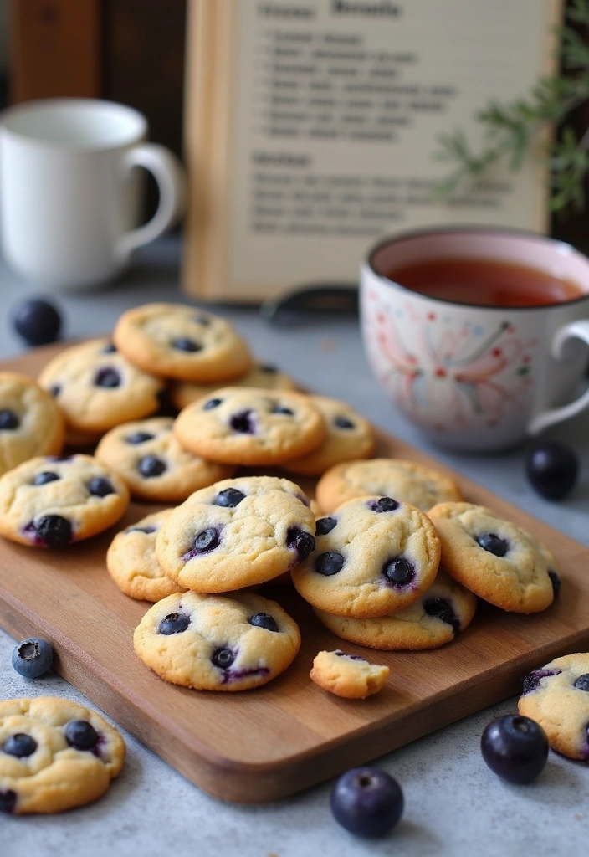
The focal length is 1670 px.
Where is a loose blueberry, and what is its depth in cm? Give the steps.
Position in the image: (367, 802)
Edge pixels: (333, 787), (400, 817)
Size in the image = sqrt((400 - 333)^2 + (817 - 787)^2) = 73 px
True size: about 2.3 cm
Distance from the camera = focal length * true size / size in the image = 1670 * 2.3 / 73 = 52.6 cm
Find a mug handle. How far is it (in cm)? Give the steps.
Position in the image: (166, 187)
Edge pixels: (125, 259), (164, 146)
Size in the image = sqrt((164 - 125)^2 + (259 - 146)^2) = 120 px
True size: about 6.1 cm
Distance from the camera = focal length * true size / size in the image = 1670 * 6.1 / 120 = 84.9 cm
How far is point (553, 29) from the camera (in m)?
0.81
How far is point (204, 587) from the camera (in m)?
0.58
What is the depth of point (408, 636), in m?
0.59
